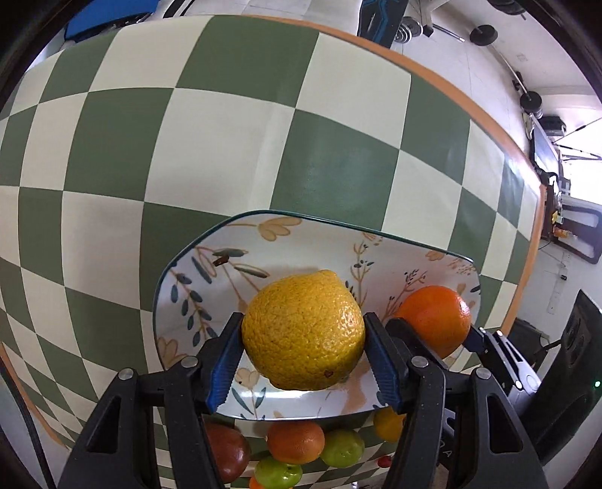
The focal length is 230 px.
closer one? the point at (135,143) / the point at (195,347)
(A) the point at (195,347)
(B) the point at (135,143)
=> (B) the point at (135,143)
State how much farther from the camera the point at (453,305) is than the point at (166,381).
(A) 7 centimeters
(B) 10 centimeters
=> (A) 7 centimeters
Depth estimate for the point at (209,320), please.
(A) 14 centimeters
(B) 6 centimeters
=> (A) 14 centimeters
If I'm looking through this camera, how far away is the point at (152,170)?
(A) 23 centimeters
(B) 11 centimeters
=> (B) 11 centimeters
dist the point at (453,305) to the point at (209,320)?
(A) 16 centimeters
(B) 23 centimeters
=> (A) 16 centimeters
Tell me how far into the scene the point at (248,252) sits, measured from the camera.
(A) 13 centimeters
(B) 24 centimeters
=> (A) 13 centimeters
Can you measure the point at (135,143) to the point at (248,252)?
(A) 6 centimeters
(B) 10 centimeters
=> (B) 10 centimeters
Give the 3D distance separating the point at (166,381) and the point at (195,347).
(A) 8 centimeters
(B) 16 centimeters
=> (A) 8 centimeters
